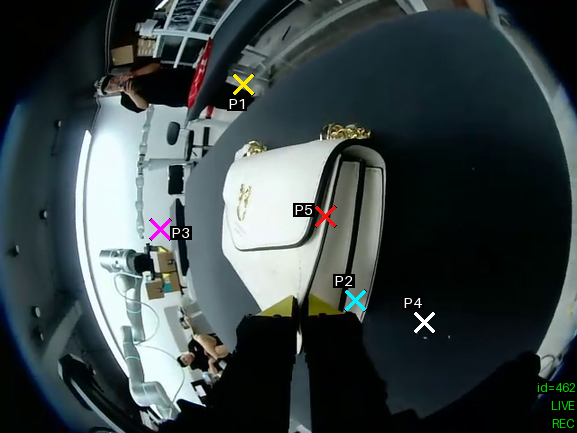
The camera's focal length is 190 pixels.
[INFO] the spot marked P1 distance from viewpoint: 1796 mm.
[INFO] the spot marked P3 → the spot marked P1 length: 2447 mm.
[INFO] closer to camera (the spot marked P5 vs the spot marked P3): The spot marked P5.
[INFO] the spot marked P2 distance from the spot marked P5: 77 mm.
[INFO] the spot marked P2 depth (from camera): 136 mm.
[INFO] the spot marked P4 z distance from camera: 111 mm.
